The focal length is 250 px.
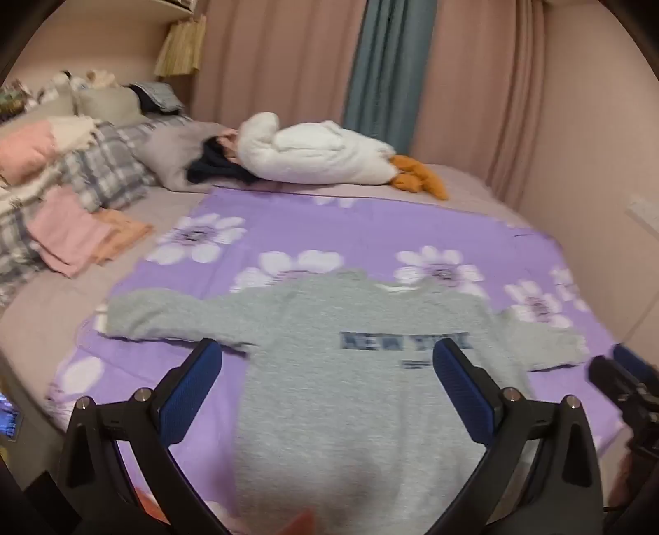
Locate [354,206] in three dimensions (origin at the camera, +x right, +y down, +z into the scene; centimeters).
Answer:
(7.3, -18.7, 73.9)

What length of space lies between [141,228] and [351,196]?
611 millimetres

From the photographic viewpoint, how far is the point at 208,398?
0.806 feet

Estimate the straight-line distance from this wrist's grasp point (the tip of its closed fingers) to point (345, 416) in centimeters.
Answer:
18.5

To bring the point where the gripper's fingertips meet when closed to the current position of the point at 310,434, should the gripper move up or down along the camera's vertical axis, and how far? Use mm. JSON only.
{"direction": "down", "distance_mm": 143}

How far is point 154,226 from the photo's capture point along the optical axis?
0.554 meters

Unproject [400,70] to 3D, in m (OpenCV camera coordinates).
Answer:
(0.397, -1.120, 1.060)

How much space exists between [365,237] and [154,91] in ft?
4.529

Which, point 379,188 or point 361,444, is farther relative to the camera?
point 379,188

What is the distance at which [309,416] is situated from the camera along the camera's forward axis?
0.818 ft

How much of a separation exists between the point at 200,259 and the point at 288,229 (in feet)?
0.779

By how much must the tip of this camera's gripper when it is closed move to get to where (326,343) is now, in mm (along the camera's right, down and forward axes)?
(-5, 70, 217)

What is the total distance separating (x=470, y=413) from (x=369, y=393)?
0.241m

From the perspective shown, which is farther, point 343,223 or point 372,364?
point 343,223

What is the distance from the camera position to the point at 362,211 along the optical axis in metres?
0.730

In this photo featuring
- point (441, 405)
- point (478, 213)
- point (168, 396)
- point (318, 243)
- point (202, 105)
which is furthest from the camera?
point (202, 105)

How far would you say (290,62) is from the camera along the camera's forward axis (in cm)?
110.7

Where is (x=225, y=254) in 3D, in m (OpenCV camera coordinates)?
(-0.220, -0.032, 0.498)

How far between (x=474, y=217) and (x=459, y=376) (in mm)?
792

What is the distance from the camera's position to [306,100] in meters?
1.248

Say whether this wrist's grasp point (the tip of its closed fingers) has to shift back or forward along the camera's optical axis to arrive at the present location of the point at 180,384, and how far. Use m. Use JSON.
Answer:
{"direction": "back", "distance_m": 0.058}

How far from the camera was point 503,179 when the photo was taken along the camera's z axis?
1346mm

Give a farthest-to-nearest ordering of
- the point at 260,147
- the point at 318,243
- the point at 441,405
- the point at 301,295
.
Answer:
the point at 260,147
the point at 318,243
the point at 301,295
the point at 441,405

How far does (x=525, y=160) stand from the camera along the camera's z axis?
4.029 feet

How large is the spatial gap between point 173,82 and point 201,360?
1.900 meters

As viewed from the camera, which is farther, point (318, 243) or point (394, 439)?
point (318, 243)

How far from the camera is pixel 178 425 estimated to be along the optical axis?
0.063m
